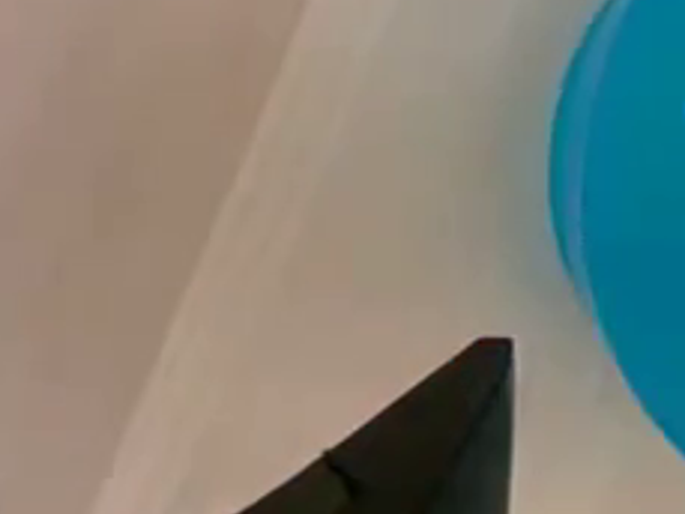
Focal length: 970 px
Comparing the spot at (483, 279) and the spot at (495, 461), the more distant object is the spot at (483, 279).
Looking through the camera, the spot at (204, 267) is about 17.9 cm away.
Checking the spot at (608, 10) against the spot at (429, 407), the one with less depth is the spot at (429, 407).
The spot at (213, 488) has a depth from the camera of 18.5 cm.
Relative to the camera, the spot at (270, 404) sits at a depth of 18.4 cm.
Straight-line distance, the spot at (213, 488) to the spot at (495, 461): 10.6 cm.
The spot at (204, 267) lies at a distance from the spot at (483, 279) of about 5.1 cm.
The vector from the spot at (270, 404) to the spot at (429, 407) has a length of 10.1 cm.
